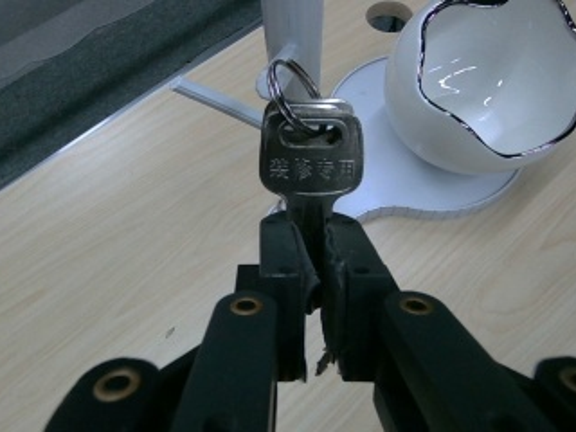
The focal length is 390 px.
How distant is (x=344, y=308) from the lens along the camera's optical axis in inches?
3.10

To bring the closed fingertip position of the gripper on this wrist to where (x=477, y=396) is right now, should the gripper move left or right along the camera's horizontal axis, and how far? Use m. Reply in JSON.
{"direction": "right", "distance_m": 0.019}

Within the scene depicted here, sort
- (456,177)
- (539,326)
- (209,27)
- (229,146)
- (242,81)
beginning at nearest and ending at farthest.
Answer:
(539,326), (456,177), (229,146), (242,81), (209,27)

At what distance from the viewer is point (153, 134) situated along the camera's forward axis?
0.348 m

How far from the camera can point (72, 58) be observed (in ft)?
3.262

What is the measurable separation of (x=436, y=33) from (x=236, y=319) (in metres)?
0.289

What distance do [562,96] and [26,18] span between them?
1.279 m

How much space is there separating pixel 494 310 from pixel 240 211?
0.665 ft

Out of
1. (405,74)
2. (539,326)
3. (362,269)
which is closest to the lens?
(362,269)

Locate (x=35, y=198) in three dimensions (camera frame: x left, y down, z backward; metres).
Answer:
(0.214, -0.014, -0.321)

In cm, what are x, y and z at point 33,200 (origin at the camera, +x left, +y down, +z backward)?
(21.5, -1.3, -32.1)

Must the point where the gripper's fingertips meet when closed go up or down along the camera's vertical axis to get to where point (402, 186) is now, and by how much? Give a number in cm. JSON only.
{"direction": "up", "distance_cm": 3.1}

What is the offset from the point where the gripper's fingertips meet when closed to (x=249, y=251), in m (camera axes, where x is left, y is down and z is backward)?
(0.036, 0.019, -0.186)

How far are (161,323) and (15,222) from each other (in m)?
0.156

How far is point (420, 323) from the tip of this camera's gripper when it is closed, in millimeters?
52

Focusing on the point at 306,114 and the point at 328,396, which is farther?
the point at 328,396

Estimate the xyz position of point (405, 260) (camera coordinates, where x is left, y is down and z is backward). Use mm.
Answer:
(-90, 34, -303)

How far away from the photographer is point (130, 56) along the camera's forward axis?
3.282ft

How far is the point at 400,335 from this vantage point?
0.064m

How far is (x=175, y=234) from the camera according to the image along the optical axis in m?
0.306

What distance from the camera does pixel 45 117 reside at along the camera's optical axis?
0.922m

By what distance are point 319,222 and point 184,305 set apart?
0.648 ft

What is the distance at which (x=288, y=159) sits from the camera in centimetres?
10.5

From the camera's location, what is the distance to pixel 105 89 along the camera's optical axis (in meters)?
0.959

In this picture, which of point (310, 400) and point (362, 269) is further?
point (310, 400)

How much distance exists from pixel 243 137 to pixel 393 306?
0.962 ft

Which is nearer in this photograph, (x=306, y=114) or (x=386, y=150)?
(x=306, y=114)
